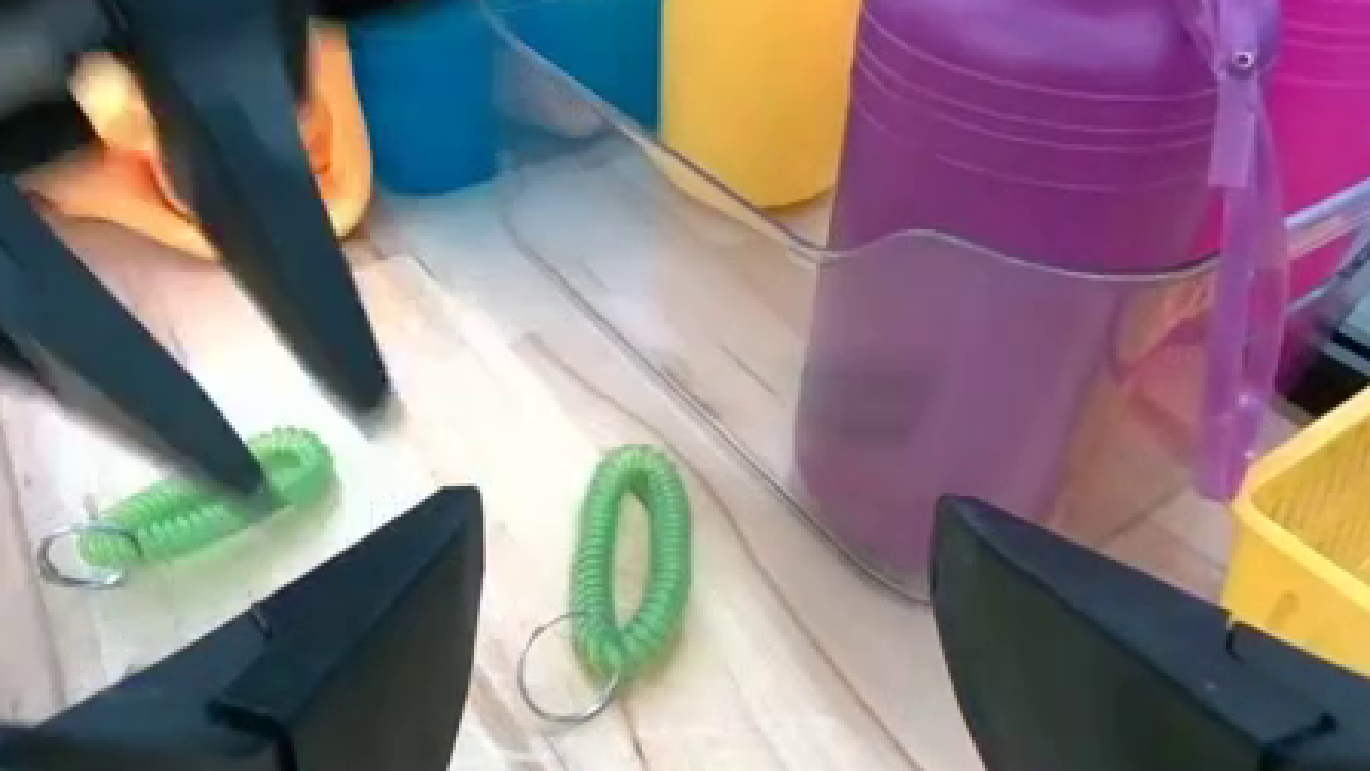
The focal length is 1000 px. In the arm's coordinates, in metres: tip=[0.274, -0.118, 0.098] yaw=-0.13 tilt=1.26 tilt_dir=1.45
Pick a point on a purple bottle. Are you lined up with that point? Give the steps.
Purple bottle: at (1001, 172)
Spot straight below the gripper: below the image
Gap right in the image ≈ 0.055 m
Gap up in the image ≈ 0.082 m
Image right, in the arm's axes = (cos(yaw), sin(yaw)) = (cos(-0.13), sin(-0.13)) = (0.992, -0.130)
Image up, in the arm's axes = (-sin(yaw), cos(yaw)) = (0.130, 0.992)
Move = gap right × image right + gap up × image up = 0.055 × (0.992, -0.130) + 0.082 × (0.130, 0.992) = (0.065, 0.074) m
Goal = tip + move = (0.274, -0.118) + (0.065, 0.074) = (0.339, -0.044) m
Length of the move = √(0.065² + 0.074²) = 0.098 m
Lined up (within 0.02 m)? 0.098 ≥ 0.02, so no
